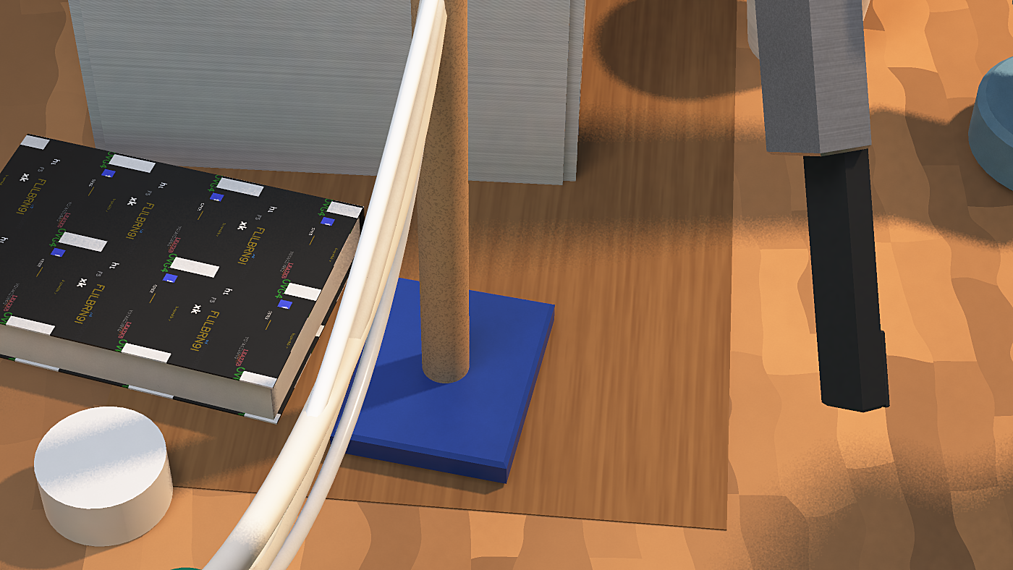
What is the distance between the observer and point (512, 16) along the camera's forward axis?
3.258 ft

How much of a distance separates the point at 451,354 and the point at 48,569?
207 mm

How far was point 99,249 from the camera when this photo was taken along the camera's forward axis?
3.278 feet

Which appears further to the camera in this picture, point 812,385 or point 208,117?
point 208,117

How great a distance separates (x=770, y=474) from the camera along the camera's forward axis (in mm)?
940

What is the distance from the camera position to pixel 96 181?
103.3 cm

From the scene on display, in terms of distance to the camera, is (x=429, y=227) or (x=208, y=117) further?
(x=208, y=117)

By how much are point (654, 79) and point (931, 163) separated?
161mm

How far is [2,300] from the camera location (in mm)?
974

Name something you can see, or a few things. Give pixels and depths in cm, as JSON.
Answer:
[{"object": "cap", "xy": [103, 476], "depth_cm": 89.9}]

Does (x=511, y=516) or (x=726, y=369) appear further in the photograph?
(x=726, y=369)

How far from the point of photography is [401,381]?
3.140ft

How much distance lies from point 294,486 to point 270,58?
1.280 feet

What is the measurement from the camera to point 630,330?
1001 mm

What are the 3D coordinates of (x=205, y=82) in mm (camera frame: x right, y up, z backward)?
(-155, 104, -1037)

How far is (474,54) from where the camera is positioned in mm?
1012

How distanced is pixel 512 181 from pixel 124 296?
22.1cm

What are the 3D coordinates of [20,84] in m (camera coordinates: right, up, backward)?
(-0.272, 0.112, -1.127)
